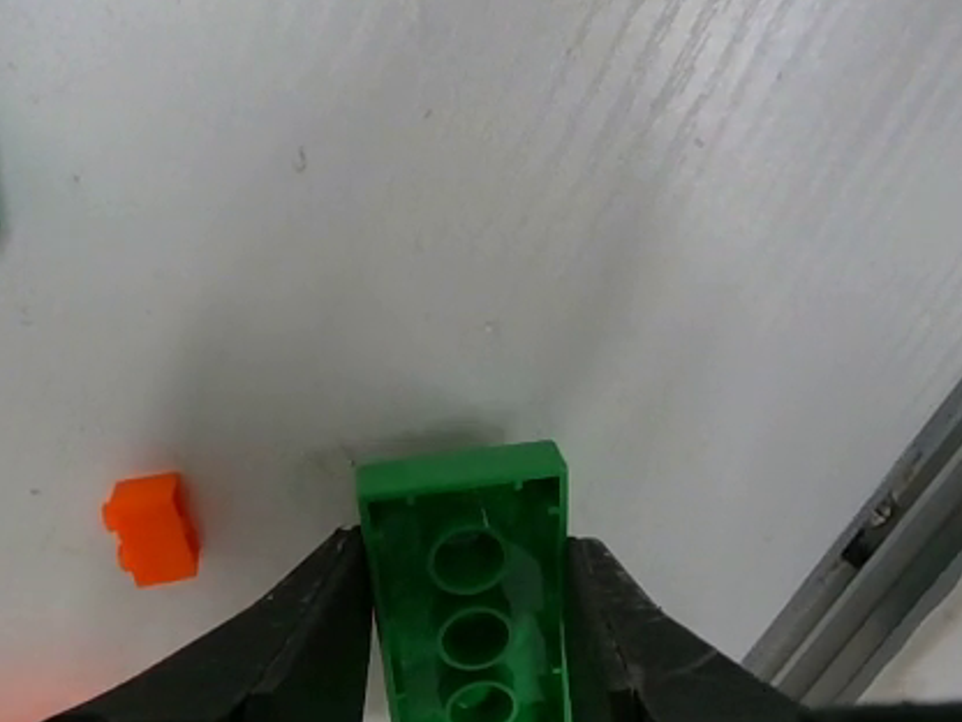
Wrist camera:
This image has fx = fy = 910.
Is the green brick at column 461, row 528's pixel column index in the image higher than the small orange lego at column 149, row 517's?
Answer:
yes
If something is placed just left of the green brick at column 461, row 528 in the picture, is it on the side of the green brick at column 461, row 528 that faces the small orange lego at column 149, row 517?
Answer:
yes
